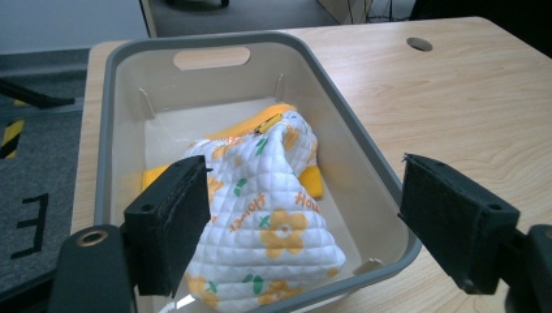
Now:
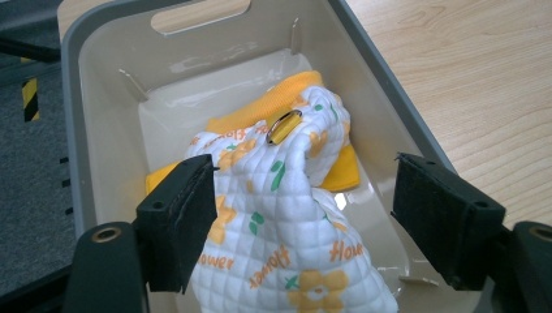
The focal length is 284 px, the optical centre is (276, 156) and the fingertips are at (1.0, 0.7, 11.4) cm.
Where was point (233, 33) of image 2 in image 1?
[233, 77]
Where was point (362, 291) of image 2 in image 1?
[318, 235]
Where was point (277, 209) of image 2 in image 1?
[259, 166]
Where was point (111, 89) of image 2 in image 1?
[130, 100]
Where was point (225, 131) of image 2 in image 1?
[219, 137]
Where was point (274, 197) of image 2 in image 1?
[258, 159]
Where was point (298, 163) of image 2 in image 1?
[278, 136]
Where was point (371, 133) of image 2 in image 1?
[335, 159]
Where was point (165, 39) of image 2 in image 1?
[181, 73]
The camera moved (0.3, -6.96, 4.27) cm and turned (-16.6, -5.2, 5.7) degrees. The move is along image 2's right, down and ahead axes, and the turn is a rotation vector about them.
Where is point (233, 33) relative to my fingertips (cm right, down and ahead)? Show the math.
Same point in image 1: (233, 77)
Lens distortion: small
Corrected for the turn = (233, 77) rotated by (16.6, 5.2, -5.7) degrees = (242, -16)
Shift in y = -16 − 33 = -49 px
Pixels from centre = -16 − 156 = -172 px
Depth = (focal length × move down − pixels from centre × move ahead) / shift = (284 × (-6.96) − (-172) × 4.27) / (-49) = (-1976.64 − (-734.44)) / (-49) = -1242.2 / (-49) = 25.4 cm
Right of the camera ≈ -3.9 cm
Down from the camera ≈ -11.2 cm
From the fingertips = (right, down, depth) − fingertips = (-3.9, -11.2, 25.4) − (1.0, 0.7, 11.4) = (-4.9, -11.9, 14.0) cm
Is that point where the fingertips would close? no
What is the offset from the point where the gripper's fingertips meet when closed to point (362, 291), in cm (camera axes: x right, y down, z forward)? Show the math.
Same point in image 1: (318, 235)
Lens distortion: small
Corrected for the turn = (318, 235) rotated by (16.6, 5.2, -5.7) degrees = (346, 146)
Shift in y = 146 − 291 = -145 px
Pixels from centre = 146 − 156 = -10 px
Depth = (focal length × move down − pixels from centre × move ahead) / shift = (284 × (-6.96) − (-10) × 4.27) / (-145) = (-1976.64 − (-42.7)) / (-145) = -1933.94 / (-145) = 13.3 cm
Right of the camera = (x − centre x) × depth / focal length = (362 − 276) × 13.3 / 284 = 4.0 cm
Down from the camera = (y − centre y) × depth / focal length = (291 − 156) × 13.3 / 284 = 6.3 cm
From the fingertips = (right, down, depth) − fingertips = (4.0, 6.3, 13.3) − (1.0, 0.7, 11.4) = (3.0, 5.6, 1.9) cm
Is that point where the fingertips would close? no
